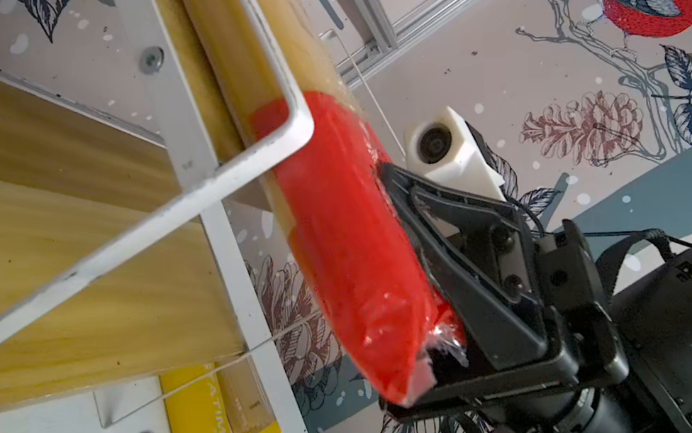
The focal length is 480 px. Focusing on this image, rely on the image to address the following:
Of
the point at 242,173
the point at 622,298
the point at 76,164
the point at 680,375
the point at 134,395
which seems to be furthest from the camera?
the point at 134,395

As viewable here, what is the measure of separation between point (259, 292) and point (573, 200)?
22.35 inches

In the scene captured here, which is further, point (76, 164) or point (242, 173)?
point (76, 164)

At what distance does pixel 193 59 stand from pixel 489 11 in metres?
0.824

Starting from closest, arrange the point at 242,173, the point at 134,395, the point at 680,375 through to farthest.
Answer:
the point at 242,173 < the point at 680,375 < the point at 134,395

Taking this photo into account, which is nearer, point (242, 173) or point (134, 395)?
point (242, 173)

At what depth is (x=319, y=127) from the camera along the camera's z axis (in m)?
0.133

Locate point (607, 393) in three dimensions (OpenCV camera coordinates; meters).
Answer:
(0.125, 0.078, 0.245)

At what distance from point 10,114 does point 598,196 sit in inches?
29.29

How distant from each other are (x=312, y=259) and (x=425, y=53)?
81.6cm

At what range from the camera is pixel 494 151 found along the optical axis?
80.5cm

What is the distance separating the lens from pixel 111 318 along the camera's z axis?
301mm

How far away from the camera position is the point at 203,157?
0.118 m

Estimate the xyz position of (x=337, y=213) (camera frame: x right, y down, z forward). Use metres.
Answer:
(-0.003, -0.001, 0.126)

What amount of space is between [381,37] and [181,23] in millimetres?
751

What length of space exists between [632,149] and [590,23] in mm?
206

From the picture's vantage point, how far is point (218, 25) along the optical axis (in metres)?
0.131

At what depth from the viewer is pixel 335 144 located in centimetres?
13.3

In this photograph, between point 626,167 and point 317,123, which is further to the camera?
point 626,167

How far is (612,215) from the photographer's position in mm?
732

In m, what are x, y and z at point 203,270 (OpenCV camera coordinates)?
(-0.126, 0.043, 0.421)

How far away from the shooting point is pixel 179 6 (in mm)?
141

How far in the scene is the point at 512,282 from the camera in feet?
0.638
